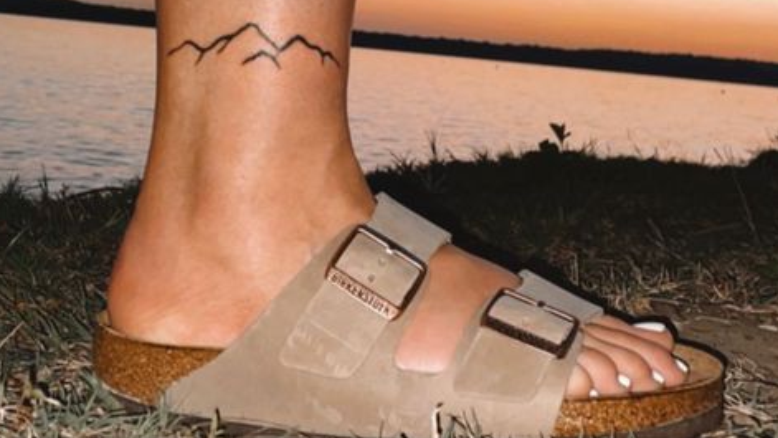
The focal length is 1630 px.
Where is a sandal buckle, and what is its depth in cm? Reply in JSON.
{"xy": [377, 271], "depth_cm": 65.3}
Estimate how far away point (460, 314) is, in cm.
65.8
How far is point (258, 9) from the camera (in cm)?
65.6
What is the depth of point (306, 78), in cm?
66.1
